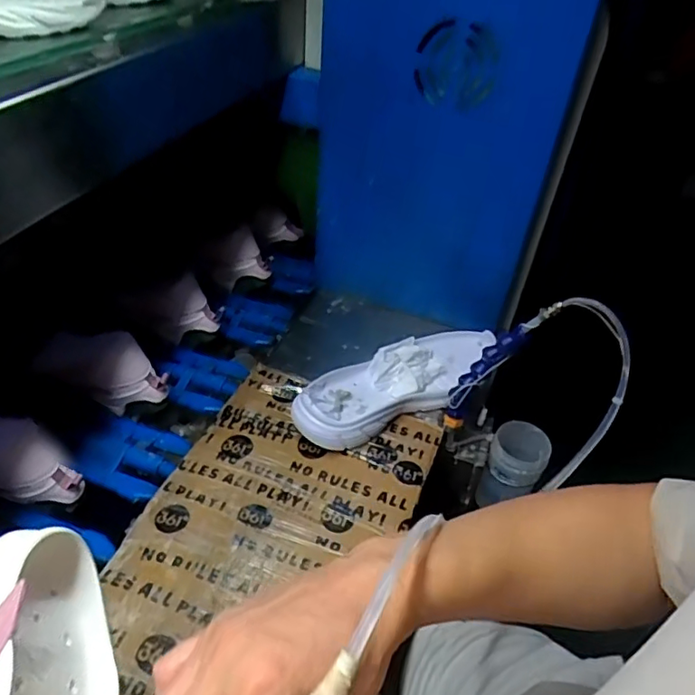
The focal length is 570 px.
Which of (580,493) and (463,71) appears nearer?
(580,493)

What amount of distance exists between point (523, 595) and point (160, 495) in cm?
39.1

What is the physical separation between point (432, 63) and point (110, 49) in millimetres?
328

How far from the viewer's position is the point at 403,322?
82.7 centimetres

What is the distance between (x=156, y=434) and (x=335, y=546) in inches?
10.90

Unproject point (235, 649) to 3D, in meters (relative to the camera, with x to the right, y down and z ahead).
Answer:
(-0.050, 0.134, 0.253)

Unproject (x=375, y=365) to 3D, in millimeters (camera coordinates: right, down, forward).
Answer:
(34, 22, 698)

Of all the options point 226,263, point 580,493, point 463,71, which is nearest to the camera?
point 580,493

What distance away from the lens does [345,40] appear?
76.4 centimetres

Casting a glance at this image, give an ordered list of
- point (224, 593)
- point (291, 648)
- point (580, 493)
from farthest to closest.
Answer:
1. point (224, 593)
2. point (580, 493)
3. point (291, 648)

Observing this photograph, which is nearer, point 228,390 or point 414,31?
point 414,31

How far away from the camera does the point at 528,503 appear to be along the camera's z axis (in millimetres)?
374

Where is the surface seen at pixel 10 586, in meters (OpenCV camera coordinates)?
(-0.155, 0.110, 0.261)

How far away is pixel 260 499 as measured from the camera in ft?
1.90

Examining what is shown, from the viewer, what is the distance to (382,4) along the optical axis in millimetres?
617

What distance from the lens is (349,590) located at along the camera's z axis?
288mm

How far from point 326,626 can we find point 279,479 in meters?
0.34

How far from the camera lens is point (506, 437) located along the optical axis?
2.480ft

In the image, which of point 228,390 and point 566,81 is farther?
point 228,390

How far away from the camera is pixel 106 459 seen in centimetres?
67.0

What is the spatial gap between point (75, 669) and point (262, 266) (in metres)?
0.66

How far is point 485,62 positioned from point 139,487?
591 mm

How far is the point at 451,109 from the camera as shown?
68.7 cm
